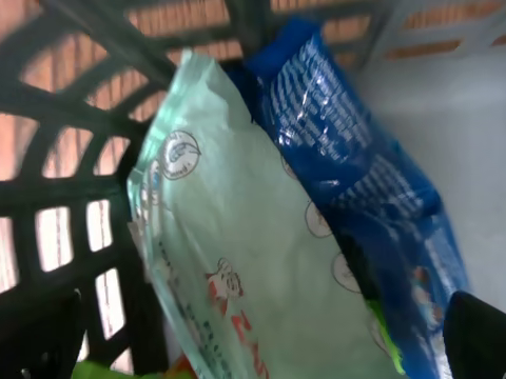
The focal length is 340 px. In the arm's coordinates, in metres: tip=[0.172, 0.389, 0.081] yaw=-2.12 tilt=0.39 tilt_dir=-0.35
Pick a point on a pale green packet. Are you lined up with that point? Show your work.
Pale green packet: pixel (258, 262)
Going straight down, the gripper lands at: (256, 310)
Gap right in the image ≈ 0.000 m
Gap up in the image ≈ 0.013 m
Image right, in the arm's axes = (cos(yaw), sin(yaw)) = (cos(-2.12), sin(-2.12)) = (-0.522, -0.853)
Image up, in the arm's axes = (-sin(yaw), cos(yaw)) = (0.853, -0.522)
Move = gap right × image right + gap up × image up = 0.000 × (-0.522, -0.853) + 0.013 × (0.853, -0.522) = (0.011, -0.007) m
New position = tip + move = (0.172, 0.389) + (0.011, -0.007) = (0.183, 0.382) m
Length of the move = √(0.011² + (-0.007)²) = 0.013 m
Lined up (within 0.02 m)? 0.013 < 0.02, so yes
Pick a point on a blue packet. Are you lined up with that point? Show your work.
Blue packet: pixel (364, 158)
Going straight down, the gripper lands at: (256, 310)
Gap right in the image ≈ 0.031 m
Gap up in the image ≈ 0.043 m
Image right, in the arm's axes = (cos(yaw), sin(yaw)) = (cos(-2.12), sin(-2.12)) = (-0.522, -0.853)
Image up, in the arm's axes = (-sin(yaw), cos(yaw)) = (0.853, -0.522)
Move = gap right × image right + gap up × image up = 0.031 × (-0.522, -0.853) + 0.043 × (0.853, -0.522) = (0.020, -0.049) m
New position = tip + move = (0.172, 0.389) + (0.020, -0.049) = (0.192, 0.340) m
Length of the move = √(0.020² + (-0.049)²) = 0.053 m
Lined up (within 0.02 m)? 0.053 ≥ 0.02, so no
